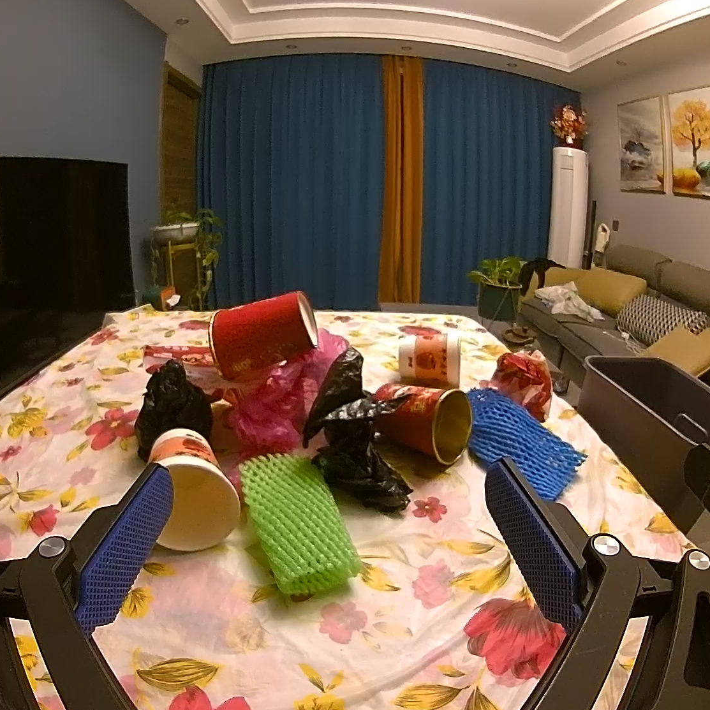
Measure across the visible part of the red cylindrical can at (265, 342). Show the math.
Actual size ≈ 6.1 cm
Opposite edges: (253, 303), (272, 365)
Size in pixels = √((272 − 253)² + (365 − 303)²) = 65 px
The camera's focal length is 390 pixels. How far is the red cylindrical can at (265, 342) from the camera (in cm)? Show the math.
Depth = focal length × actual size / size in pixels = 390 × 6.1 / 65 = 36.6 cm
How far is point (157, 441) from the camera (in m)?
0.281
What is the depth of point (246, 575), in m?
0.240
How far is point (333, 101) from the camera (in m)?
2.828
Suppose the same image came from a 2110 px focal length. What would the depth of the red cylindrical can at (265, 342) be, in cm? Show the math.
Depth = focal length × actual size / size in pixels = 2110 × 6.1 / 65 = 198.0 cm
